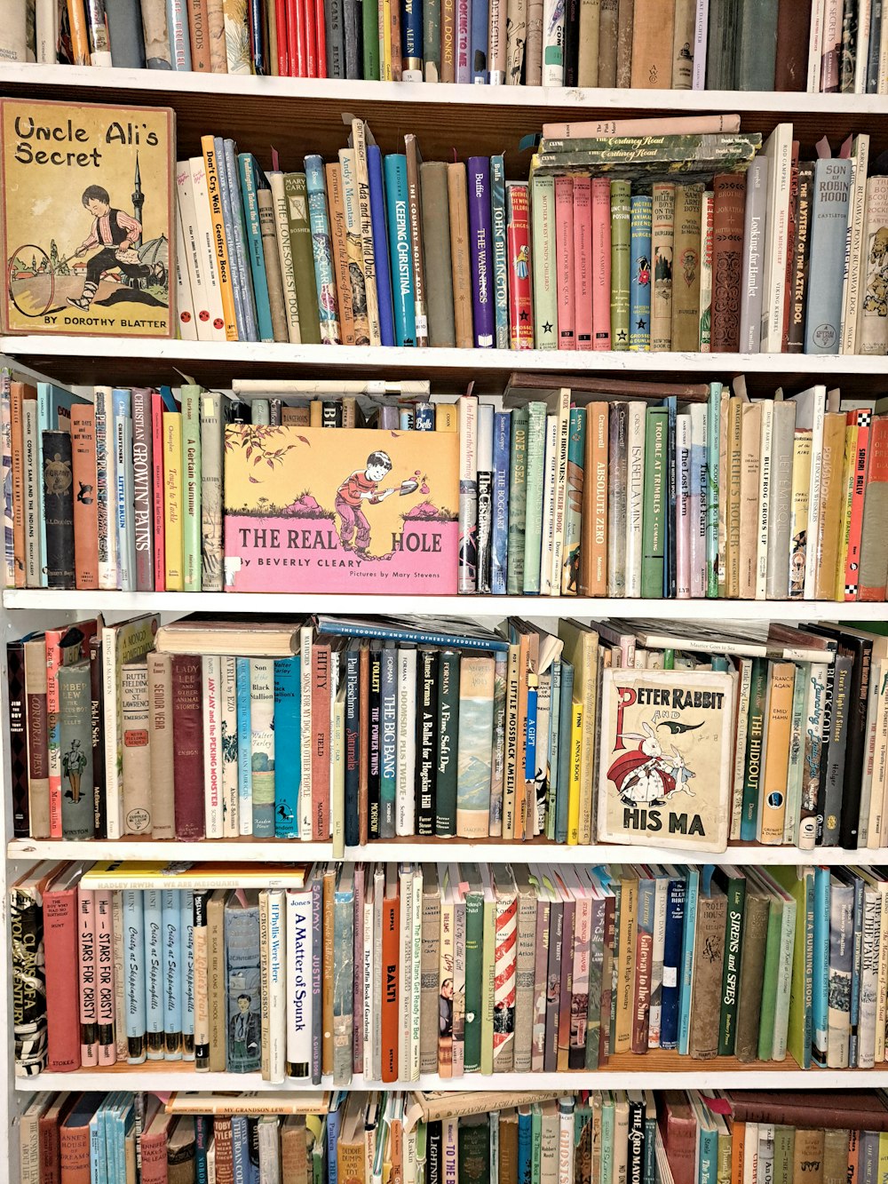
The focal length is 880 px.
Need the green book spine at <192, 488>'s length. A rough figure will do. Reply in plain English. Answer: Along its longest axis, the green book spine at <192, 488> measures 21 cm.
